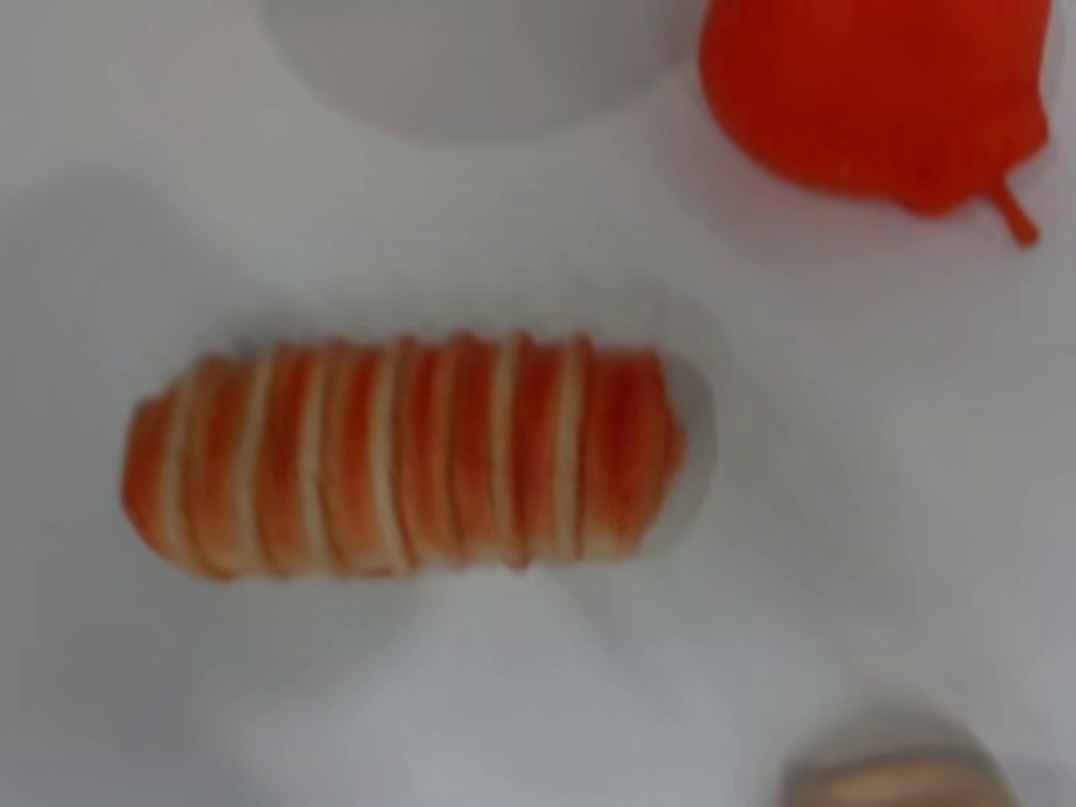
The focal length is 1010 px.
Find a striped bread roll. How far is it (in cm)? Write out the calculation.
Pixel: (342, 461)
Endpoints: (123, 471), (682, 440)
Size in pixels = sqrt((682 - 123)**2 + (471 - 440)**2) = 560 px
Actual size ~ 13.8 cm
Depth = focal length * actual size / size in pixels = 1010 * 13.8 / 560 = 24.9 cm
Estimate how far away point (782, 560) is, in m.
0.258
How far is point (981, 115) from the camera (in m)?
0.246
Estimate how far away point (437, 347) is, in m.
0.257
